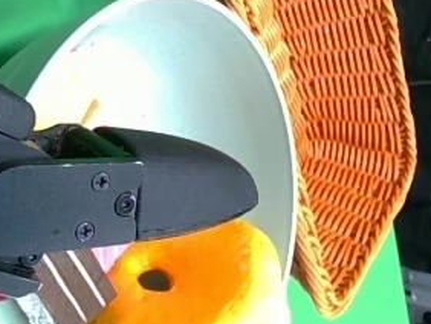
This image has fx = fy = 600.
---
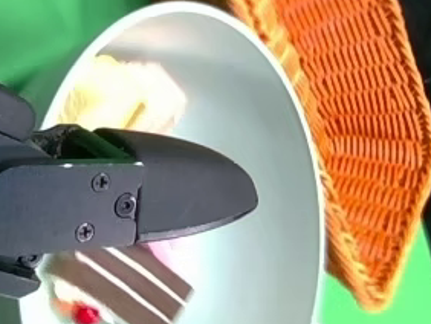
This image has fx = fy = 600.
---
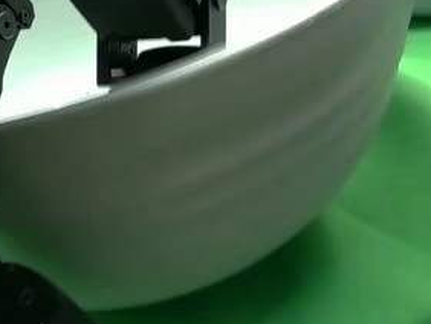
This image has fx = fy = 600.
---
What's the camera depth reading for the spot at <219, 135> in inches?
4.6
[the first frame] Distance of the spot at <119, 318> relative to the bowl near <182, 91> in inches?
4.9
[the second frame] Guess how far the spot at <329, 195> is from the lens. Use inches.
14.8
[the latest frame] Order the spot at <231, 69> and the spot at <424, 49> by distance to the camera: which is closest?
spot at <231, 69>
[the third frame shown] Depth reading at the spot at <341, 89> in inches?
4.9
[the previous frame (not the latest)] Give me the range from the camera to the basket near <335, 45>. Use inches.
19.3
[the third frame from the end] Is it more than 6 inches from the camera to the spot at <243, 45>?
Yes
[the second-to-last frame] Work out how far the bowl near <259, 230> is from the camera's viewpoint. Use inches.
14.1
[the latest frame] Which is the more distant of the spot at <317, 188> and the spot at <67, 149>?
spot at <317, 188>
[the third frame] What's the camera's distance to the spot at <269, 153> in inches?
5.2
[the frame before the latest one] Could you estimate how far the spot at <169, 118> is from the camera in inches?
12.2
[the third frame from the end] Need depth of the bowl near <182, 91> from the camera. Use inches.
13.1
